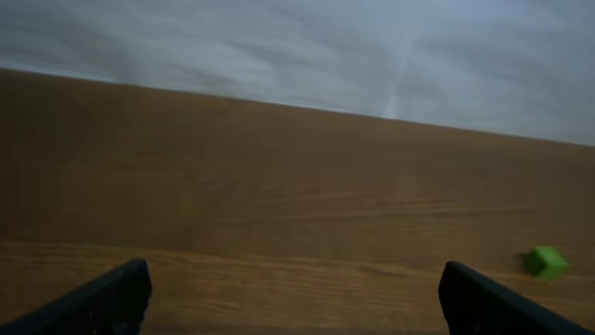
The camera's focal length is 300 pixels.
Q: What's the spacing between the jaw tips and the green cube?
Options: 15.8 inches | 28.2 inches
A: 15.8 inches
